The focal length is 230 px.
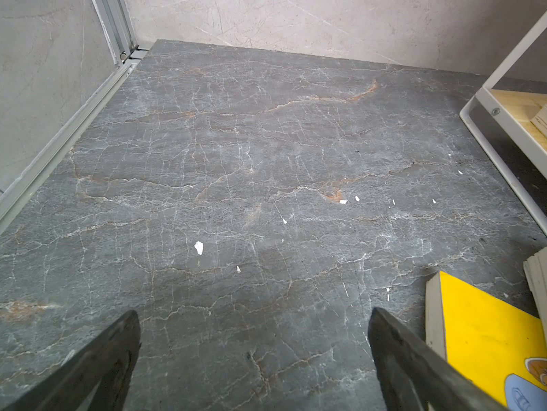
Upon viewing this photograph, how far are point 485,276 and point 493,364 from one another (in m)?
0.073

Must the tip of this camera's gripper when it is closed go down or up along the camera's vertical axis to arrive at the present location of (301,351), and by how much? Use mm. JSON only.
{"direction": "down", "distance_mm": 36}

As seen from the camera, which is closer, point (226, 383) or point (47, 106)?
point (226, 383)

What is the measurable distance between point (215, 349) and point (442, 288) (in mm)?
150

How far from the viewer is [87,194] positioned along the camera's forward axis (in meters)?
0.183

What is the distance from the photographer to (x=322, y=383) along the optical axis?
5.47 inches

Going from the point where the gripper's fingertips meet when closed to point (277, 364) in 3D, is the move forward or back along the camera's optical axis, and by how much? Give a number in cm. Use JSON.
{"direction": "forward", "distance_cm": 4.4}

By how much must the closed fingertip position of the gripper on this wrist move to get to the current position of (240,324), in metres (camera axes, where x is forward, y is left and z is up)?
(0.052, 0.013, -0.024)

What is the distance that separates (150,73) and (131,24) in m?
0.141

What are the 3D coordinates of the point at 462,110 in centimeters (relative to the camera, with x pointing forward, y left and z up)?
(30.8, -23.8, 11.3)

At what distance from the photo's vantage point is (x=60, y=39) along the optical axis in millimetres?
261

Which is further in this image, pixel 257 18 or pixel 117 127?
pixel 257 18

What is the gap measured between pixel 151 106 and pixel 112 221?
0.477 ft

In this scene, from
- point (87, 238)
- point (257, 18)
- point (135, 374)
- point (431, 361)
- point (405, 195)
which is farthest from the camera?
point (257, 18)

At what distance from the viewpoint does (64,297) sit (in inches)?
5.55

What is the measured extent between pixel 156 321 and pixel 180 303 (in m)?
0.016

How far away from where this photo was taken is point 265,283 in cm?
16.4

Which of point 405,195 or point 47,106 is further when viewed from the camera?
point 47,106

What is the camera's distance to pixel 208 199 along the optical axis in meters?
0.196

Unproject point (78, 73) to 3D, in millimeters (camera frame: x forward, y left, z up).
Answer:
(293, 274, 173)

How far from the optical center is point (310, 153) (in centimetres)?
24.1

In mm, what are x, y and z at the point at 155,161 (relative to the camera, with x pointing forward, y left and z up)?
(211, 115, 40)

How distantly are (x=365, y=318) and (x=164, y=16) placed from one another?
46.0cm

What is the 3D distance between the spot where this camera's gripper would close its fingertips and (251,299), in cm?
6.3

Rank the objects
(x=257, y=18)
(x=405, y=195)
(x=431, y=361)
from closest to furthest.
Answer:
(x=431, y=361) → (x=405, y=195) → (x=257, y=18)

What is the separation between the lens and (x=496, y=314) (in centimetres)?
15.9

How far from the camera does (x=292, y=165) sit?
0.229 meters
